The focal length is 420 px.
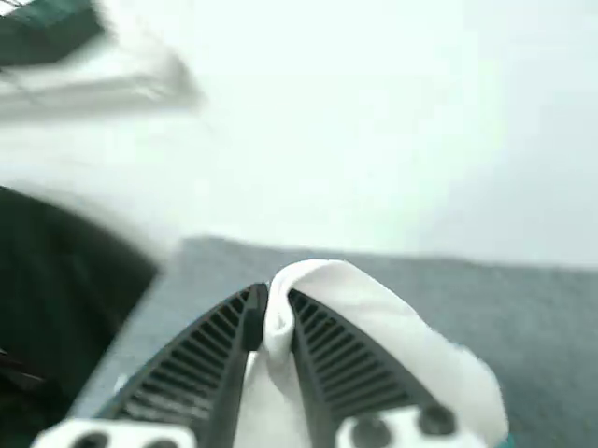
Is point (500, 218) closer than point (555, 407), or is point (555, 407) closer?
point (555, 407)

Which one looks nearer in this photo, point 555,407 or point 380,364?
point 380,364

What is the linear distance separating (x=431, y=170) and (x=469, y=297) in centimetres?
14.2

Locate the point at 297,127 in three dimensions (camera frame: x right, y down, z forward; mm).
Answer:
(-1, -103, 443)

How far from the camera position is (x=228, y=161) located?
1.671 feet

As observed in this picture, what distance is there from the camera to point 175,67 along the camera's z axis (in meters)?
0.44

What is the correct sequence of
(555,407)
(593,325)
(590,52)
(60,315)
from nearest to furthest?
1. (590,52)
2. (555,407)
3. (593,325)
4. (60,315)

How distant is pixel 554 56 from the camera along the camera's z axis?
326 millimetres

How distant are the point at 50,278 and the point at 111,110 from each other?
354 millimetres

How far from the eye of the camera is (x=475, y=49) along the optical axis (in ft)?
1.12

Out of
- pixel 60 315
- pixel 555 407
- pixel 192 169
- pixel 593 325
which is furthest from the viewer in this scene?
pixel 60 315

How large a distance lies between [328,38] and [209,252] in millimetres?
340

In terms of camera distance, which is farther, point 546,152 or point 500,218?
point 500,218

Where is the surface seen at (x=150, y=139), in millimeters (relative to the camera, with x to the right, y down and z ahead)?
(-183, -106, 523)

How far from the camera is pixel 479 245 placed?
477 mm

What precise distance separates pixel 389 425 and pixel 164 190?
0.56 meters

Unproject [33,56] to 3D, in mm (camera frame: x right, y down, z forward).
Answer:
(-302, -192, 479)

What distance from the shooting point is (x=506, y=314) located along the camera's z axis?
0.43 metres

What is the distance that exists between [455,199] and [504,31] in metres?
0.17

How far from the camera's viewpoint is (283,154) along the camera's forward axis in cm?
47.5

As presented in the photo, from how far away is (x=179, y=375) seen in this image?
92mm

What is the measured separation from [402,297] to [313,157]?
0.18 m

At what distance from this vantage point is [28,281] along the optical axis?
68.7 cm
